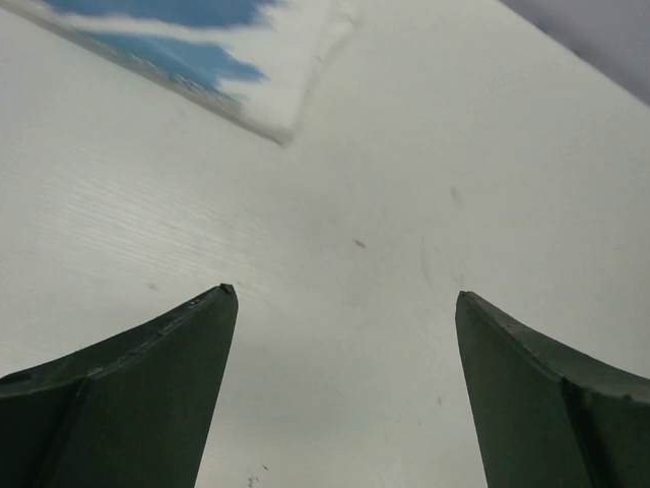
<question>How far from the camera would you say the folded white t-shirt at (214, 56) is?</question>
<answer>around 40.2 cm</answer>
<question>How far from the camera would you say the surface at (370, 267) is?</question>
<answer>around 42.9 cm</answer>
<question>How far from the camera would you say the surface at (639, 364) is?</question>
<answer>around 53.3 cm</answer>
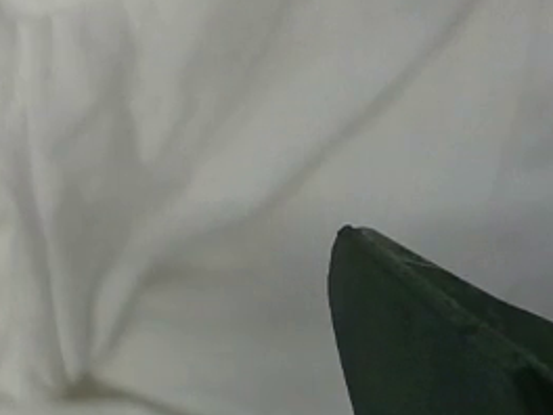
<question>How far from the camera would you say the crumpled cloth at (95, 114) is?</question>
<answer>around 23.2 cm</answer>
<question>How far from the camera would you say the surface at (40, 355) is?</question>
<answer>around 23.6 cm</answer>
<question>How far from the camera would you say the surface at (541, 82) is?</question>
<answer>around 20.5 cm</answer>
